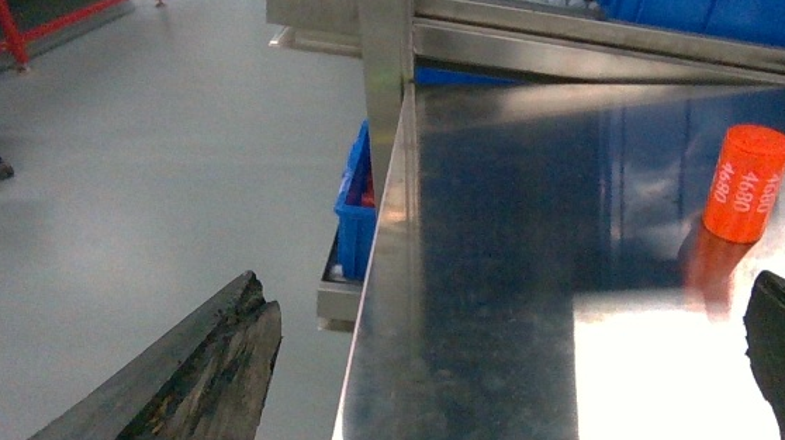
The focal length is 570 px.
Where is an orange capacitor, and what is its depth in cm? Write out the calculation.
Pixel: (754, 155)
Edge pixels: (726, 238), (765, 126)
Span in the image = √((765 − 726)² + (238 − 126)²) = 119 px
True span ≈ 9.3 cm
Depth = focal length × true span / span in the image = 570 × 9.3 / 119 = 44.5 cm
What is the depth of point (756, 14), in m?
0.800
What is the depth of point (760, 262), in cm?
43.4
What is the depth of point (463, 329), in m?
0.373
